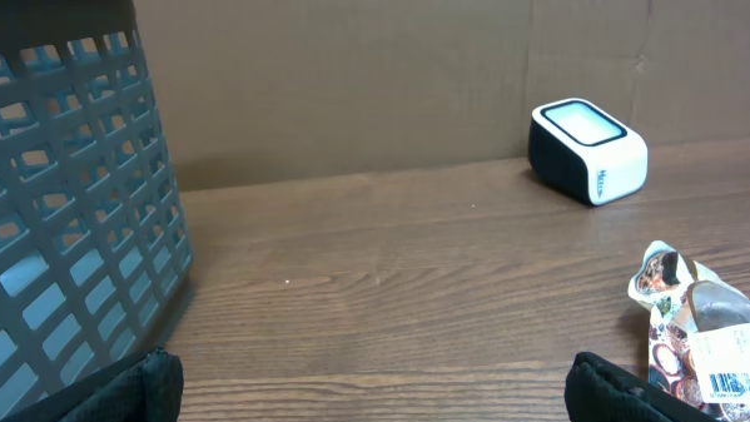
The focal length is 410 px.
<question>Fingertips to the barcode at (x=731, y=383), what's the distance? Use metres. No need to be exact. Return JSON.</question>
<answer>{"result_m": 0.25}</answer>
